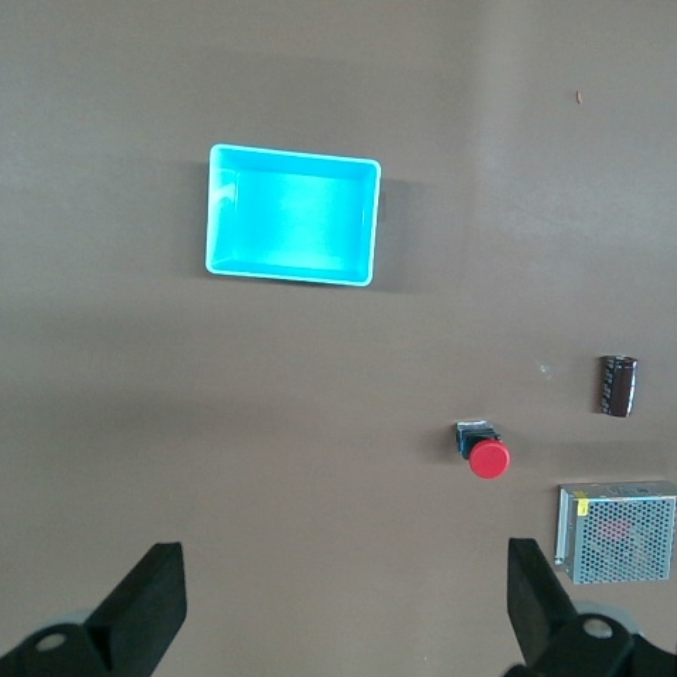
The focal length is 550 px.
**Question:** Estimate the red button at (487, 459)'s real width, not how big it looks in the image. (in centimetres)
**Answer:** 4 centimeters

